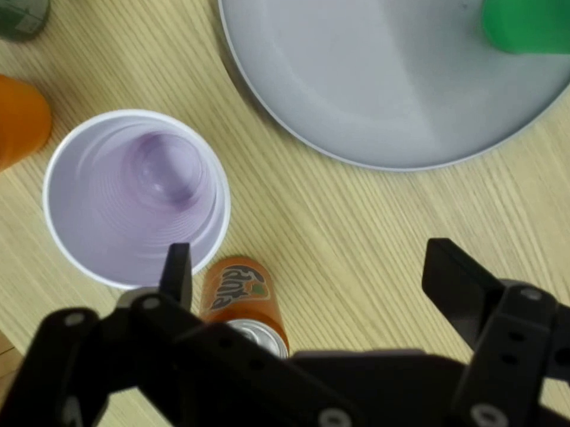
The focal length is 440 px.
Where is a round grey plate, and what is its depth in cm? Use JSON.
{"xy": [347, 82], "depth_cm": 31.2}
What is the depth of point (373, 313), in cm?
35.5
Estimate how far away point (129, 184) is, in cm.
31.7
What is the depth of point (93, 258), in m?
0.233
